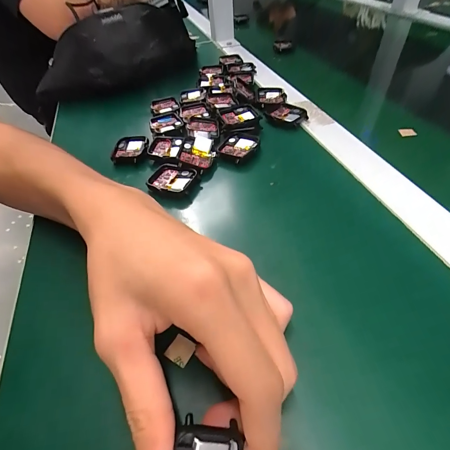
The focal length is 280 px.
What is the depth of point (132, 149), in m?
0.31
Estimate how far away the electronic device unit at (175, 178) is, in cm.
27.4
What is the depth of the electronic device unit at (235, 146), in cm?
30.3
